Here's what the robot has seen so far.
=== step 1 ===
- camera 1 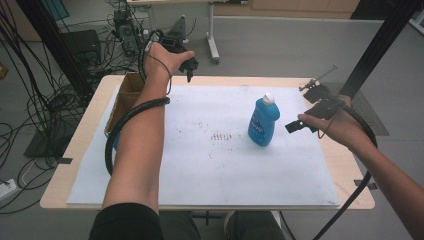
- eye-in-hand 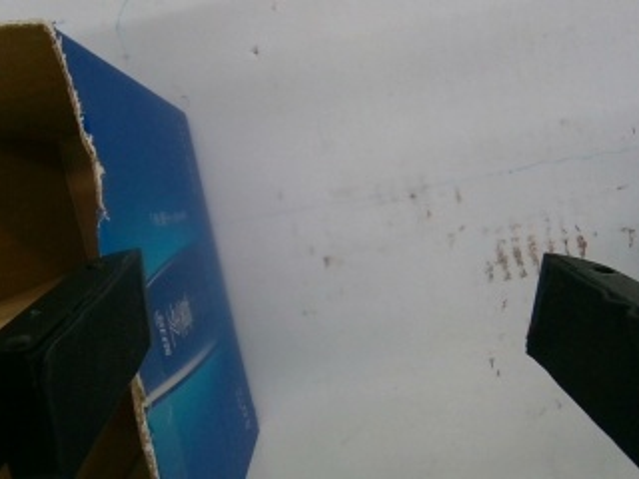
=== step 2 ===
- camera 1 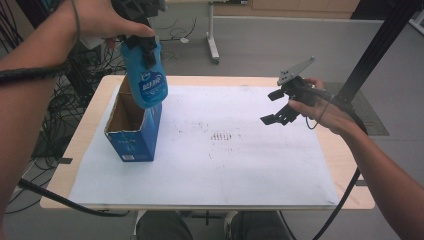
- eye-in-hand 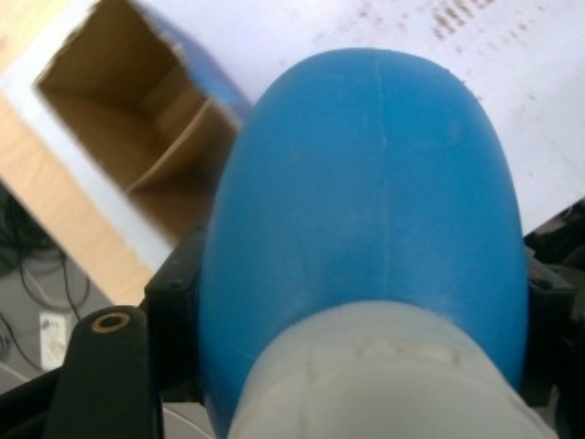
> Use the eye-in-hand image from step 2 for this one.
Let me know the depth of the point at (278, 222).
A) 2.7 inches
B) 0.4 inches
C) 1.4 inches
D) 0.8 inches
A
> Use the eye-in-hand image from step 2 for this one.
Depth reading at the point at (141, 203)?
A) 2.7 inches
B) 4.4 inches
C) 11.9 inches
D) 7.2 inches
C
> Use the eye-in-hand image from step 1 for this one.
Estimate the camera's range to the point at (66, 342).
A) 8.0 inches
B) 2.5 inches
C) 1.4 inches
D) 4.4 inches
B
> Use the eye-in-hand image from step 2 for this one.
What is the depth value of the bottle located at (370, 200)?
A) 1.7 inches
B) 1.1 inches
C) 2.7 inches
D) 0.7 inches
C
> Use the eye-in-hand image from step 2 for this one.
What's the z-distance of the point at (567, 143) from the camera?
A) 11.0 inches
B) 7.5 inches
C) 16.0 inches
C
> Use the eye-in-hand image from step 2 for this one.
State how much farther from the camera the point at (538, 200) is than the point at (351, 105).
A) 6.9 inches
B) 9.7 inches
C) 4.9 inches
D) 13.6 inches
D
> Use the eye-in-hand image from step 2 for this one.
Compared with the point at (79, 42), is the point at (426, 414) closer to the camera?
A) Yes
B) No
A
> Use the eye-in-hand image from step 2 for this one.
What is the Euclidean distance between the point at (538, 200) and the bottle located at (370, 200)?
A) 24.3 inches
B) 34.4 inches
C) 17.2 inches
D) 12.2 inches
C
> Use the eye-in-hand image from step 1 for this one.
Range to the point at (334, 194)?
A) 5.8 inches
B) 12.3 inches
B
